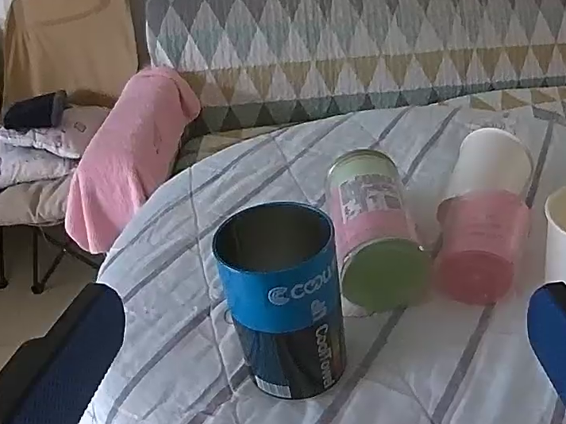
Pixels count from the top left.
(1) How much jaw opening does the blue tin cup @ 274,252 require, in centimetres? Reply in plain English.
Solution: The breadth of the blue tin cup @ 274,252 is about 5.9 cm.
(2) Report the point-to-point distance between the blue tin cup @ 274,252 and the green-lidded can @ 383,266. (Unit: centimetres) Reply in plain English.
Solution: The Euclidean distance from the blue tin cup @ 274,252 to the green-lidded can @ 383,266 measures 7.7 cm.
